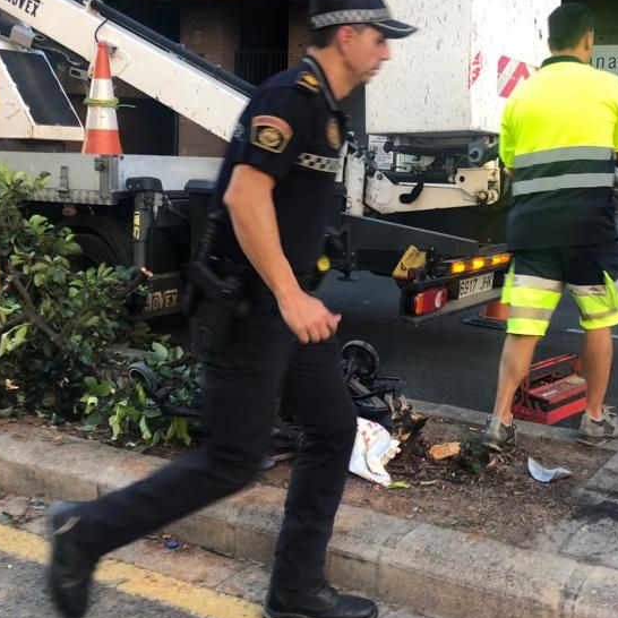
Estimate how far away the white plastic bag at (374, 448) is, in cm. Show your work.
Opposite edges: (381, 425), (366, 480)
Actual size ≈ 22.7 cm
Size in pixels = √((381 - 366)² + (480 - 425)²) = 57 px
Focal length ≈ 900 px
Distance from the camera = focal length × actual size / size in pixels = 900 × 22.7 / 57 = 358.4 cm
